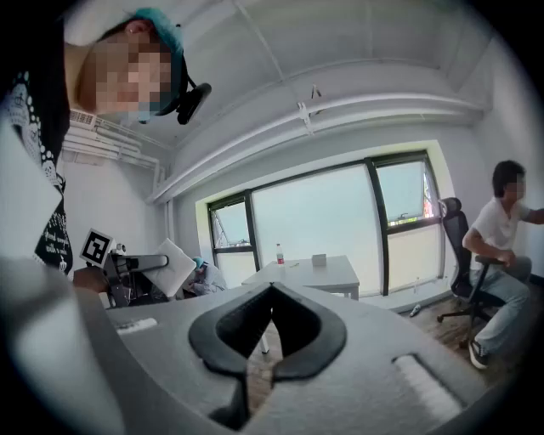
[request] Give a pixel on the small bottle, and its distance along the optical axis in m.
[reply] (280, 254), 1.160 m
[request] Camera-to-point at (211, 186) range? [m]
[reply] It's roughly 1.830 m from the lens.
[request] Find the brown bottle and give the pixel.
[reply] This image doesn't seem to have a brown bottle in it.
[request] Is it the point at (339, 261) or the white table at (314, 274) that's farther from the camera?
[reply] The point at (339, 261), I'd say.
